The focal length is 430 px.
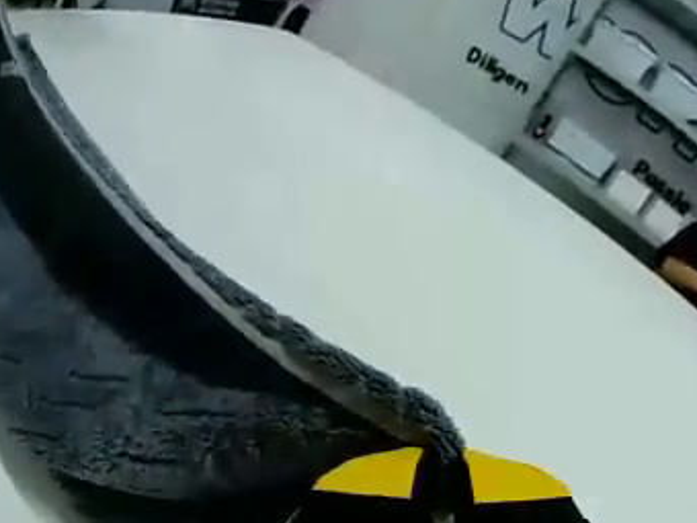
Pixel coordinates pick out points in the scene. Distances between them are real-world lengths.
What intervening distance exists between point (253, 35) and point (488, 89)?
77.65 inches

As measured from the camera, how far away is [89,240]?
0.244 metres

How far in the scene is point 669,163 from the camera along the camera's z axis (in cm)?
208.0

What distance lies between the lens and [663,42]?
73.06 inches

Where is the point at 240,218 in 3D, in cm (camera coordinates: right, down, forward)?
(-9.7, -3.8, 38.0)

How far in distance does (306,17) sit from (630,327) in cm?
292.3

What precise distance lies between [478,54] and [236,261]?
266.2 cm

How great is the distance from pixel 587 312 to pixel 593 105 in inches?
89.63

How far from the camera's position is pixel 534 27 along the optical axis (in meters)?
2.240

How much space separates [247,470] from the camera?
16.6 cm

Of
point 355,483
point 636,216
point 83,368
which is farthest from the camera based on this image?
point 636,216

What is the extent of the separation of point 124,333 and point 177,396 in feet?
0.164

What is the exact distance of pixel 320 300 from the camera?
0.339 m

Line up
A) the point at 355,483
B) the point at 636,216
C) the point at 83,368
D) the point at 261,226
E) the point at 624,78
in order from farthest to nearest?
the point at 636,216, the point at 624,78, the point at 261,226, the point at 83,368, the point at 355,483

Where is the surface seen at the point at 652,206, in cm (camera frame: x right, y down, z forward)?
(165.2, -30.8, 194.4)

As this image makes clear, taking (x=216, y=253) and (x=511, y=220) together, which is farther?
(x=511, y=220)

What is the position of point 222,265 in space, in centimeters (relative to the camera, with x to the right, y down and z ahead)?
(-9.6, 0.3, 32.1)

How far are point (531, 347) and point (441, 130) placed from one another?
0.721m

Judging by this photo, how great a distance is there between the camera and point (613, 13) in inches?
76.69

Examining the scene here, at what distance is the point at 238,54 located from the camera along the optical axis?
0.798 m

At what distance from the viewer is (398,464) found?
0.096m

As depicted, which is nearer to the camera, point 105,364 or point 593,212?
point 105,364

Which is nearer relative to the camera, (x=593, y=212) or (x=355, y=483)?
(x=355, y=483)
